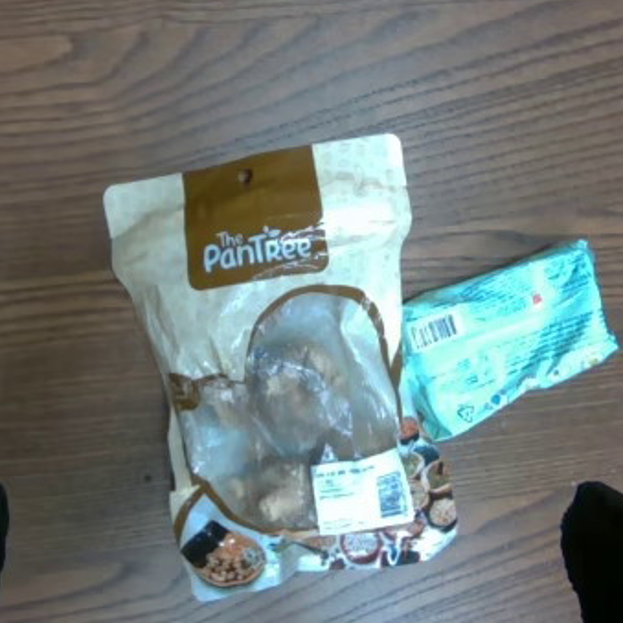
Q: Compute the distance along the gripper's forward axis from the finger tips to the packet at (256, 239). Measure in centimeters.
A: 20 centimeters.
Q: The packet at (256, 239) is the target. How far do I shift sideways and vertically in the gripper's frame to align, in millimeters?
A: Left 12 millimeters, down 32 millimeters.
